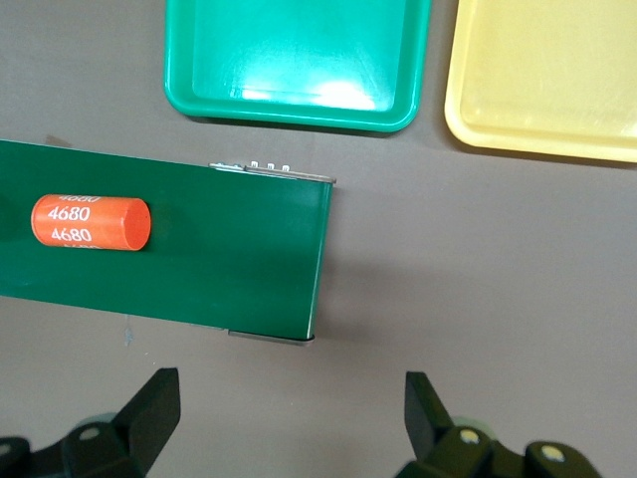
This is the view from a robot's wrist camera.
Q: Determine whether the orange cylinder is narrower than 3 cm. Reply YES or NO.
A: NO
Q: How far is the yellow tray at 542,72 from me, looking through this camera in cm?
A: 38.1 cm, roughly.
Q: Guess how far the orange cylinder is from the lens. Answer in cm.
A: It's about 31.9 cm away.
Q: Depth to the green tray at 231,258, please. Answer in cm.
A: Maybe 35.4 cm.
